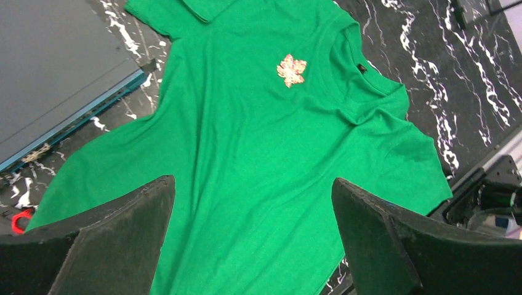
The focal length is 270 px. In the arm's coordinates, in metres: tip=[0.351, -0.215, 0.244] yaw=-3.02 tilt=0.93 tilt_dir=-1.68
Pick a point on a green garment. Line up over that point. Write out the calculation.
Green garment: pixel (256, 139)
Going straight down, the gripper lands at: (207, 165)
Offset right in the picture ≈ 0.070 m
Offset up in the picture ≈ 0.036 m
Picture right, in the arm's axes = (cos(yaw), sin(yaw)) = (cos(-3.02), sin(-3.02)) = (-0.993, -0.121)
Picture up, in the arm's axes = (-sin(yaw), cos(yaw)) = (0.121, -0.993)
Move = offset right × picture right + offset up × picture up = 0.070 × (-0.993, -0.121) + 0.036 × (0.121, -0.993) = (-0.065, -0.044) m
Target = tip + move = (0.351, -0.215) + (-0.065, -0.044) = (0.286, -0.259) m
Length of the move = √((-0.065)² + (-0.044)²) = 0.078 m
Lined up already (within 0.02 m)? 0.078 ≥ 0.02, so no
